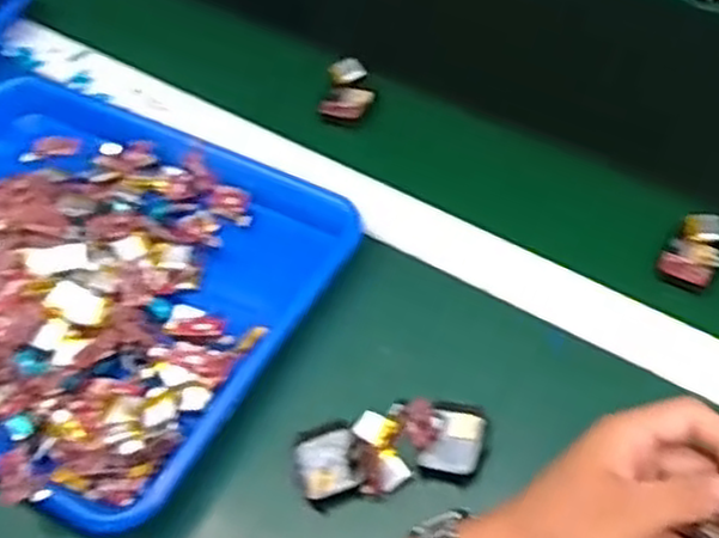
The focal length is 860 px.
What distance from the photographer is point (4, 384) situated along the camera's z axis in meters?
0.536

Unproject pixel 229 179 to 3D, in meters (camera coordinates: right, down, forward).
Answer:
(-0.088, -0.062, 0.620)

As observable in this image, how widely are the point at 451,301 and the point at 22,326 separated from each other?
0.266m

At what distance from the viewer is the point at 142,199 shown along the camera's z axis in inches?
24.46

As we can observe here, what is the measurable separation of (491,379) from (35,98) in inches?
15.90

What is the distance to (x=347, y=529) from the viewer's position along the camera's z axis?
47.9 centimetres

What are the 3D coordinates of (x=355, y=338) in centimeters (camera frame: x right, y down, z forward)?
(0.0, 4.5, 56.6)

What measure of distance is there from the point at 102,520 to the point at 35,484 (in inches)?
1.86

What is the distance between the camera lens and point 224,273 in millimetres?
583

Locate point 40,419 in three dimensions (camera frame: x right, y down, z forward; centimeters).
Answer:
(-17.8, 8.5, 52.5)

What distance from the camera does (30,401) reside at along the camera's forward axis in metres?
0.533

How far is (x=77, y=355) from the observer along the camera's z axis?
1.796ft

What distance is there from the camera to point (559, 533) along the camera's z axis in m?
0.385

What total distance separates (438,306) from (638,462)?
8.29 inches

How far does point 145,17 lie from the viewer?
2.969ft

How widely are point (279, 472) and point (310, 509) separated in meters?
0.029

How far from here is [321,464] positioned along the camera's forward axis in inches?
19.57
